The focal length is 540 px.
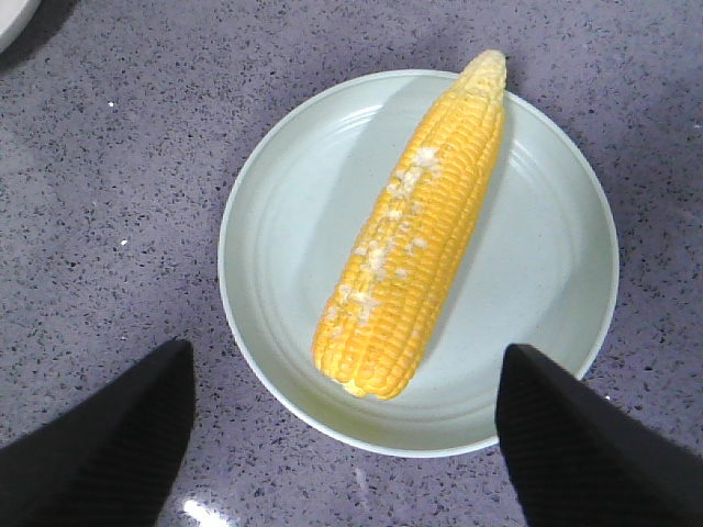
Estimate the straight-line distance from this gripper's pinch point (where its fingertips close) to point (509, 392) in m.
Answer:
0.033

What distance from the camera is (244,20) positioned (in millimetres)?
341

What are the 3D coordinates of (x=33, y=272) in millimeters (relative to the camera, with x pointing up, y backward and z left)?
(-15, -307, 178)

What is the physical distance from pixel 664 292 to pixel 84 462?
0.293m

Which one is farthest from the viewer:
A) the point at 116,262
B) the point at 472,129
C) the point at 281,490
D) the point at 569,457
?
the point at 116,262

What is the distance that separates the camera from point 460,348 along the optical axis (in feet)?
0.923

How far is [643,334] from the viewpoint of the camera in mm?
282

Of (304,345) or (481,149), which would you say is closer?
(481,149)

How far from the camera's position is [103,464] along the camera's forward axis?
0.077m

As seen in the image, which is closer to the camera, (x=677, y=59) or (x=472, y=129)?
(x=472, y=129)

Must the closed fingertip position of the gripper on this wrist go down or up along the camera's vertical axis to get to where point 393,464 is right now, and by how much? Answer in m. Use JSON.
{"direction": "down", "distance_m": 0.078}

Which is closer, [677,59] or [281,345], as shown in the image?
[281,345]

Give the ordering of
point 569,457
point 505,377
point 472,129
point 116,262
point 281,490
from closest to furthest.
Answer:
point 569,457 < point 505,377 < point 472,129 < point 281,490 < point 116,262

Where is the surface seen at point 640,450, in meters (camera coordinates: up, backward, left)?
(-0.029, -0.077, -0.041)

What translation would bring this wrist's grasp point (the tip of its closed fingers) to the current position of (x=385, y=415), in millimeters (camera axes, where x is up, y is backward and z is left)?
(-52, -142, -16)

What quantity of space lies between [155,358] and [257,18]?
0.948 feet

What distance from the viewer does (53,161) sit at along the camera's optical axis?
0.323 meters

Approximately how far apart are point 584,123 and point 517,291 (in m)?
0.108

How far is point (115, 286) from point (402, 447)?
177 mm

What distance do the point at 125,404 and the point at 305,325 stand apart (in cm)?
20.0

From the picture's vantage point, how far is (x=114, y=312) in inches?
11.74

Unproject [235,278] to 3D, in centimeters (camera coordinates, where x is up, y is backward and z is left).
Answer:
(-1.6, -27.3, 5.8)

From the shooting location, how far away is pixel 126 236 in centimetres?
30.8

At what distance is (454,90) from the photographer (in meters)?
0.252

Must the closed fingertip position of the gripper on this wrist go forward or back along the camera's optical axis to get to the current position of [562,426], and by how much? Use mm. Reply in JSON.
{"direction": "back", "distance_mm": 30}

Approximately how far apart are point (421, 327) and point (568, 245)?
111 millimetres

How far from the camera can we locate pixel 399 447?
0.243 meters
